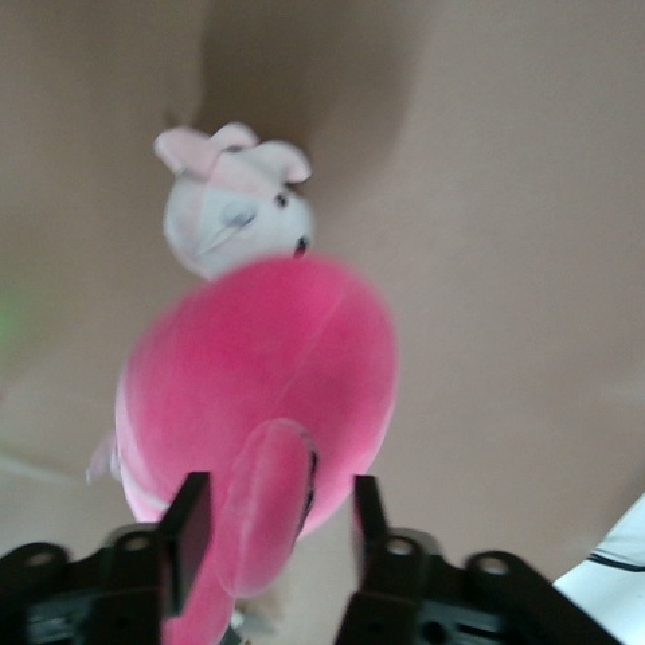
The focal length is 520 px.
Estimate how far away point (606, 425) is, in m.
0.62
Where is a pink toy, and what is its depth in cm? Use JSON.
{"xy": [260, 383], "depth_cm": 20.2}
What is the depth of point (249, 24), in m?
0.44
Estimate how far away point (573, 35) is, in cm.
39.5
